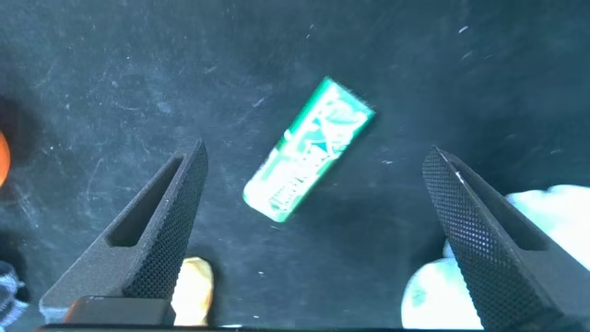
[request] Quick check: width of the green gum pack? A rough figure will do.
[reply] Maybe 3 centimeters.
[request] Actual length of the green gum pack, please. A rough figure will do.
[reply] Roughly 8 centimeters.
